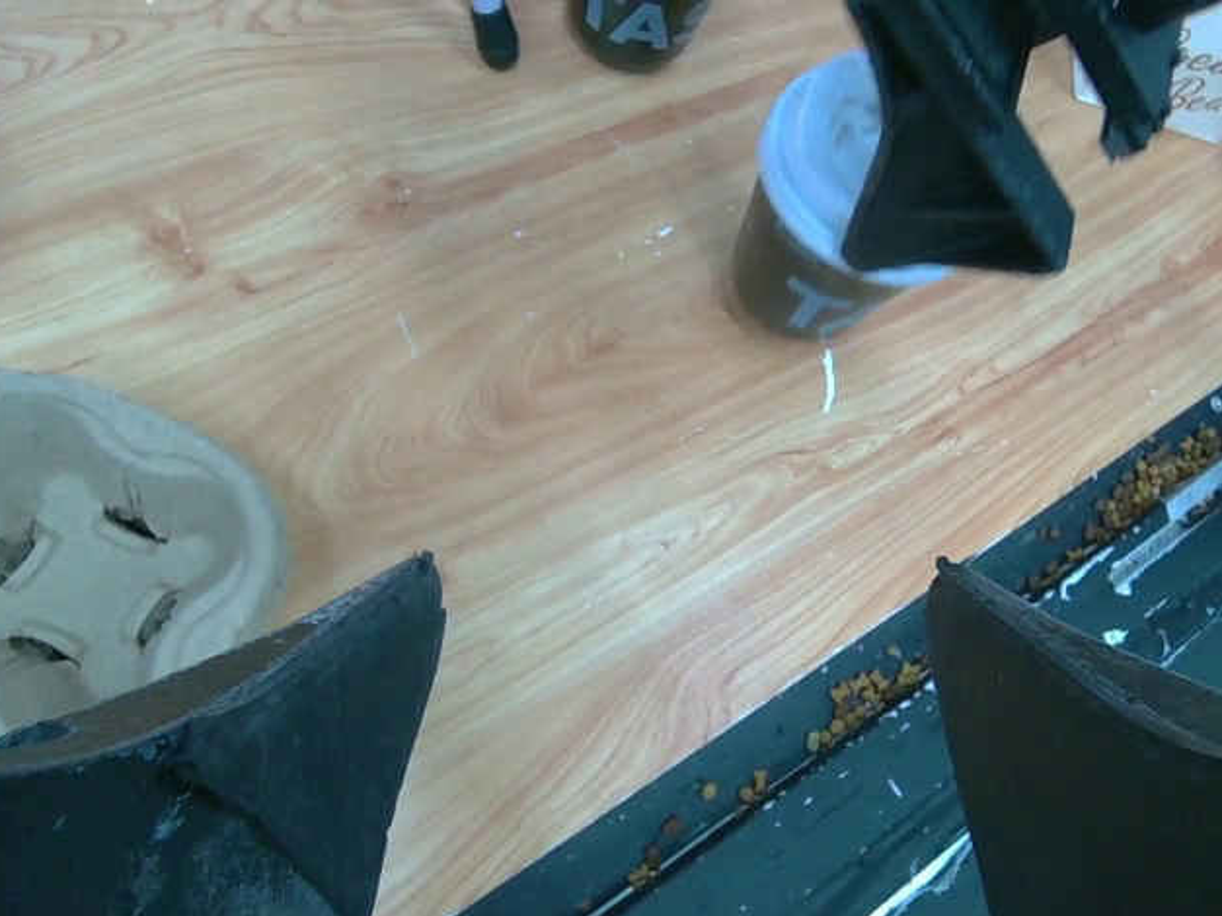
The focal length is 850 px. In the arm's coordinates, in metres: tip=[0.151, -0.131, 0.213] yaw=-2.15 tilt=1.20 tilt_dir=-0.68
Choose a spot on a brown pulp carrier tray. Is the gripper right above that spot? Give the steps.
Brown pulp carrier tray: at (45, 568)
Spot straight below the gripper: (547, 659)
Gap right in the picture: about -0.164 m
Gap up in the picture: about 0.018 m
Picture right, in the arm's axes = (cos(yaw), sin(yaw)) = (cos(-2.15), sin(-2.15)) = (-0.547, -0.837)
Picture up, in the arm's axes = (-sin(yaw), cos(yaw)) = (0.837, -0.547)
Move = gap right * picture right + gap up * picture up = -0.164 * (-0.547, -0.837) + 0.018 * (0.837, -0.547) = (0.105, 0.127) m
Goal = tip + move = (0.151, -0.131) + (0.105, 0.127) = (0.256, -0.004) m
Length of the move = sqrt(0.105^2 + 0.127^2) = 0.165 m
Lined up (within 0.02 m)? 0.165 >= 0.02, so no
